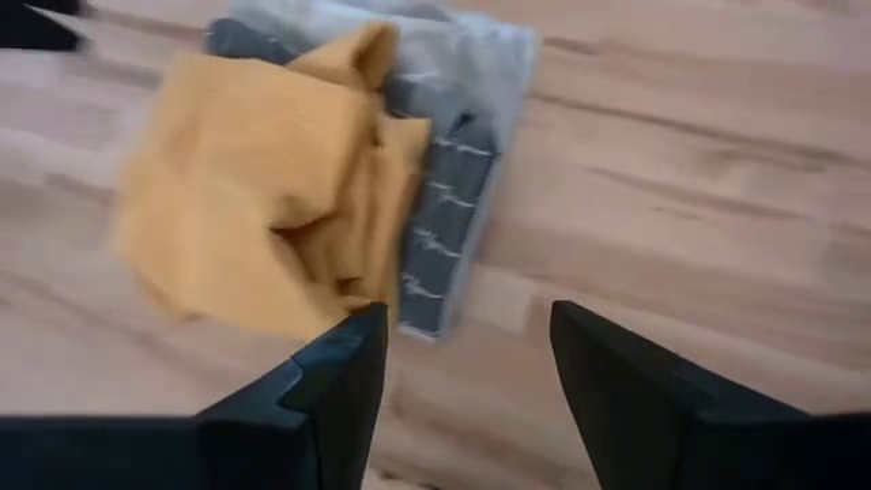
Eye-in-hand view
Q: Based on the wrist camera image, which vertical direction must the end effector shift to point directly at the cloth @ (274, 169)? Up in the wrist-cam view.
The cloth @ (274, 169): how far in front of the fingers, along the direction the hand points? Roughly 0.147 meters ahead of the tips.
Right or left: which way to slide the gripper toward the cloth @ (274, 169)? The answer is left.
